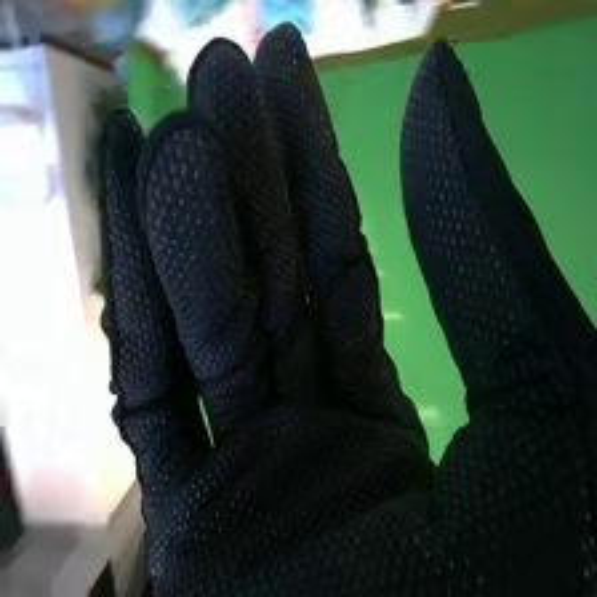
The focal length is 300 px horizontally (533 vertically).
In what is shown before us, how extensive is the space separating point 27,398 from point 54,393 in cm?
22.3

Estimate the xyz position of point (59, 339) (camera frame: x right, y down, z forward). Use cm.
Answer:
(-185.9, 18.9, 229.7)

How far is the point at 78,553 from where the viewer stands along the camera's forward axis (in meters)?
2.550

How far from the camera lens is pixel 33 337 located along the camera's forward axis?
90.63 inches

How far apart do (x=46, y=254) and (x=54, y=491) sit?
111.6 centimetres

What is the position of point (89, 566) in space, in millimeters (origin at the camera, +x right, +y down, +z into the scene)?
(-1769, 1268, 2489)

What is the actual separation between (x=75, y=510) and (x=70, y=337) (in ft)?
2.800

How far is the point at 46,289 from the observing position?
7.418 feet

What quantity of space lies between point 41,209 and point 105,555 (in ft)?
5.464

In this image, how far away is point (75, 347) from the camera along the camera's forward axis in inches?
90.63

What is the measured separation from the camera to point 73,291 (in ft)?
7.411

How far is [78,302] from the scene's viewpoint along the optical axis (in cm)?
226.7

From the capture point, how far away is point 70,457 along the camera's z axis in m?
2.413

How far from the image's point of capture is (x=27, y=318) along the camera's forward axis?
2287 millimetres
